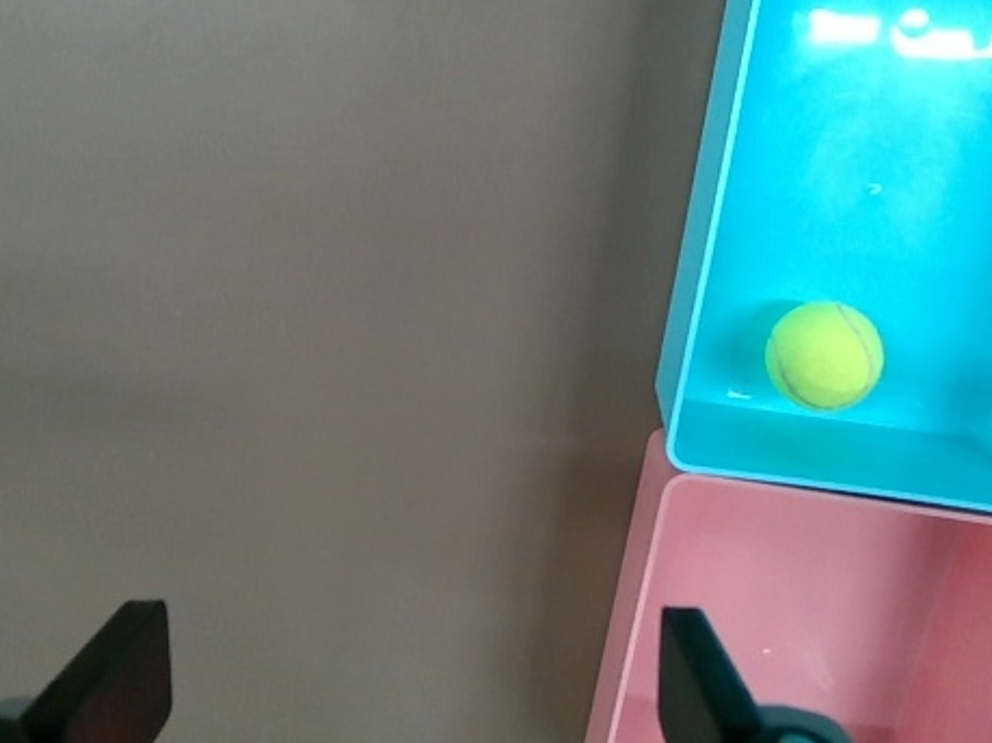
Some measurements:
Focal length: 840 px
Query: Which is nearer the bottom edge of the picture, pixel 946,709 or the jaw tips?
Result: Pixel 946,709 is closer to the bottom edge than the jaw tips.
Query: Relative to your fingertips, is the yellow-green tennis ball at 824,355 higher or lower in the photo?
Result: The yellow-green tennis ball at 824,355 is higher in the photo.
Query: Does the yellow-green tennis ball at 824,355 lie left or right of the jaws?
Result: That's right.
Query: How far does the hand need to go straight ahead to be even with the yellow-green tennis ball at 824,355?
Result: About 32.2 cm along the axis.
